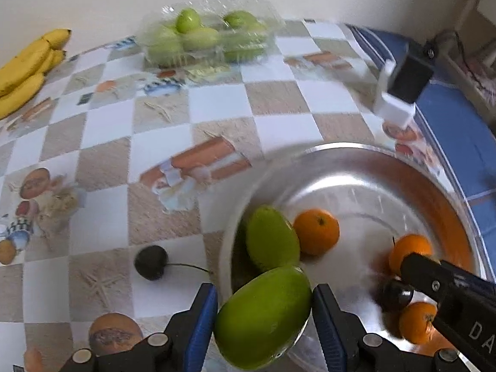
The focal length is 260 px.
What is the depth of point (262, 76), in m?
0.295
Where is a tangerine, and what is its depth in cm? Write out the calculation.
Position in the image: (317, 228)
Edge pixels: (310, 209), (325, 252)
Apparent size = √((325 - 310)² + (252 - 209)²) = 46 px
Physical size ≈ 3.5 cm
Depth = focal length × physical size / apparent size = 260 × 3.5 / 46 = 19.8 cm
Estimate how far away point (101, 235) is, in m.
0.204
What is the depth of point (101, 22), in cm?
29.1
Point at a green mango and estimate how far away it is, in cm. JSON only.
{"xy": [260, 322], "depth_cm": 10.0}
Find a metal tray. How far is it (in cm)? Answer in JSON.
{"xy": [379, 198], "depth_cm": 23.7}
